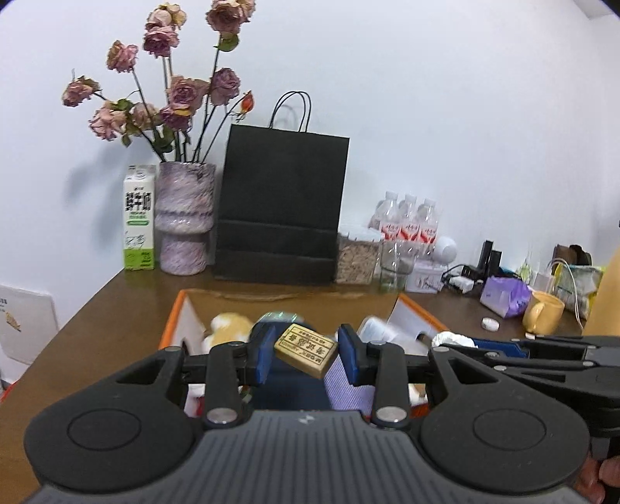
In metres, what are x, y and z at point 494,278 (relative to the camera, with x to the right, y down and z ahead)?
(0.461, 0.047, 0.607)

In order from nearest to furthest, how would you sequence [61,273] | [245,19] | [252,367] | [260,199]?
[252,367] → [245,19] → [260,199] → [61,273]

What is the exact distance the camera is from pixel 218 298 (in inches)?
14.74

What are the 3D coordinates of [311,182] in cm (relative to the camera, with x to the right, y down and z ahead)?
(0.8, -15.9, 58.2)

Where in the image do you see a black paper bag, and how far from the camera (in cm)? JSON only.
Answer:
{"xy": [281, 206], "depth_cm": 58.8}

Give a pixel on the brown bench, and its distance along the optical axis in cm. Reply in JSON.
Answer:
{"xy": [116, 310], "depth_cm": 40.1}

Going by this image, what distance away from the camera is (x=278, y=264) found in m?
0.613

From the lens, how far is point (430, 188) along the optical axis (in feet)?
2.452

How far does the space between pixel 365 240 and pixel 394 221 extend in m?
0.133

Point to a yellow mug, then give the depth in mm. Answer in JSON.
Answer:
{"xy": [543, 312], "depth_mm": 465}

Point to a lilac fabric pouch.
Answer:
(349, 386)

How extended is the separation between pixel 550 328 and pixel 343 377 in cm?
53.5

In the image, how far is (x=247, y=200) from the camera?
0.573m

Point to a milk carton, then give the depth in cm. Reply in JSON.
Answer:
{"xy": [138, 217], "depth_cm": 54.9}

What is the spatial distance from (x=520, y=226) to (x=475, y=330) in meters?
0.623

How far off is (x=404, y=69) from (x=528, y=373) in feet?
2.613

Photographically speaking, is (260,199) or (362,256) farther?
(362,256)

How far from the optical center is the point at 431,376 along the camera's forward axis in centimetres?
8.7

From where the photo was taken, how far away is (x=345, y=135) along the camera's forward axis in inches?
26.31

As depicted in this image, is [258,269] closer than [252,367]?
No

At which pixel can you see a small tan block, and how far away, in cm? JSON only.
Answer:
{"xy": [306, 350], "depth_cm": 14.4}

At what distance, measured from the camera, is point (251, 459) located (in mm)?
45

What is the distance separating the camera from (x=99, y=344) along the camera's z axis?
308mm
